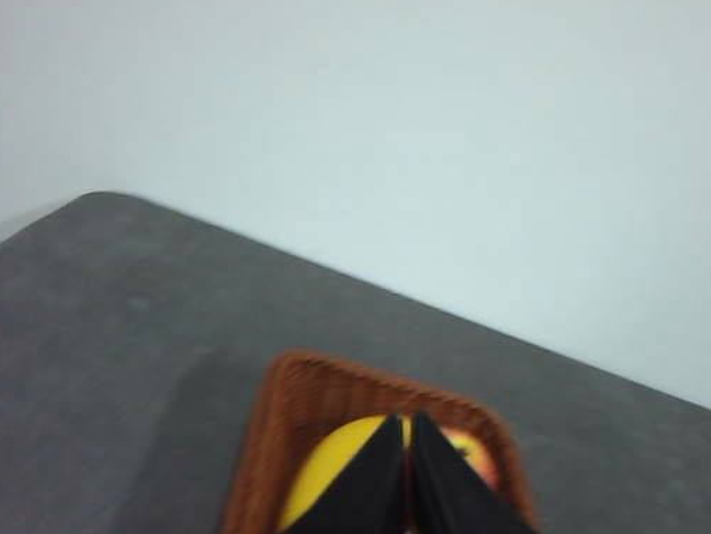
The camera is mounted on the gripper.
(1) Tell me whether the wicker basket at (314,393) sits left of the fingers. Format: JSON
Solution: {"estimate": true}
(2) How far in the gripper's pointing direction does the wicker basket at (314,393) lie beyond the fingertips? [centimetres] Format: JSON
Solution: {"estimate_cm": 32.3}
